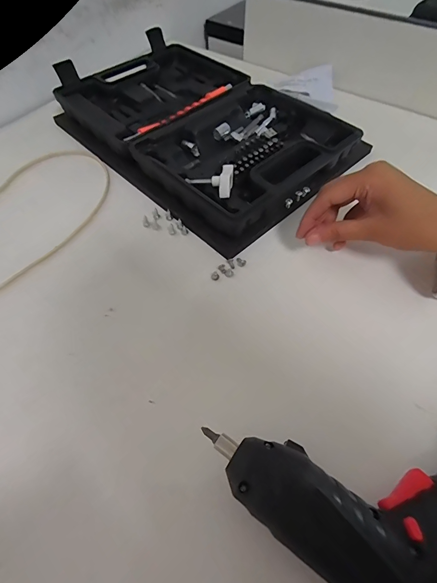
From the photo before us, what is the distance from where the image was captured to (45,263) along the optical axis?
312 millimetres

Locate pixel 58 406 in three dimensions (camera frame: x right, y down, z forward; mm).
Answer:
(-120, 86, 245)

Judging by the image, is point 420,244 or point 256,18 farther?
point 256,18

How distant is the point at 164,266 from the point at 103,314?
0.071m

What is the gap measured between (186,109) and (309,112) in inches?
5.94

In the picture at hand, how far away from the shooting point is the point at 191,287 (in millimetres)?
299

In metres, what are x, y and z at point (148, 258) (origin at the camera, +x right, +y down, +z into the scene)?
(-0.068, -0.032, 0.318)

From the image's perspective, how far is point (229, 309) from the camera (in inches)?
10.98

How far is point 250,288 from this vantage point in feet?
0.965

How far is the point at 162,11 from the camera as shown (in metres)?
0.560

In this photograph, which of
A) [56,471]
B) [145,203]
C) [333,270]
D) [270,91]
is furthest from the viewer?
[270,91]

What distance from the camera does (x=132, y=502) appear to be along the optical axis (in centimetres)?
20.8

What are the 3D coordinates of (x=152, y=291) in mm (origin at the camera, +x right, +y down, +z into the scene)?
(-60, 0, 298)

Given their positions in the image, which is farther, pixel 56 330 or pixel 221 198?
pixel 221 198

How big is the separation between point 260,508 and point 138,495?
8.1 centimetres

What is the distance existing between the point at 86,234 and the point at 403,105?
467 millimetres

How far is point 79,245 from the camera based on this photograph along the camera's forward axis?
1.056 feet

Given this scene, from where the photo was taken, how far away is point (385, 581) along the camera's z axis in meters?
0.157

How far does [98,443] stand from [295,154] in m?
0.320

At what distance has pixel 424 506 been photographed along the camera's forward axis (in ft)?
0.589

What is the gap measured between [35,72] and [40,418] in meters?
0.471

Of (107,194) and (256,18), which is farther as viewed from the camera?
(256,18)

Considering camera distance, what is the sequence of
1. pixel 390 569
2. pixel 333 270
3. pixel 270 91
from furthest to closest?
pixel 270 91 > pixel 333 270 > pixel 390 569
